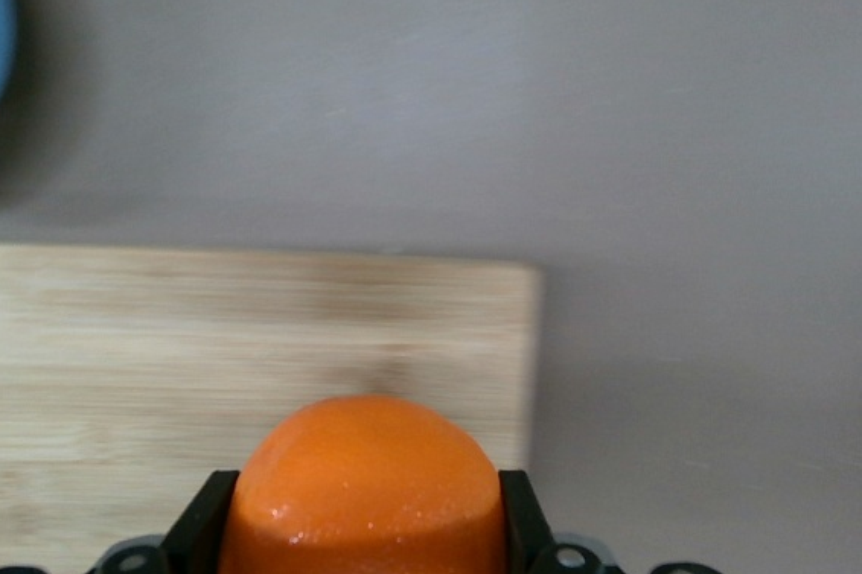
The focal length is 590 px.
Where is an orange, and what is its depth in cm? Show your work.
Location: (364, 519)
Endpoints: (230, 513), (501, 513)
Apparent span = 501 - 230 = 271 px
Real span ≈ 6.2 cm
Distance from the camera = focal length · real span / apparent span = 590 · 6.2 / 271 = 13.5 cm
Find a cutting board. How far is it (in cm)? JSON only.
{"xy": [124, 372], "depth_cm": 23.7}
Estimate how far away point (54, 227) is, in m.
0.24
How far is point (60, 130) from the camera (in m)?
0.23
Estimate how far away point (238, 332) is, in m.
0.24
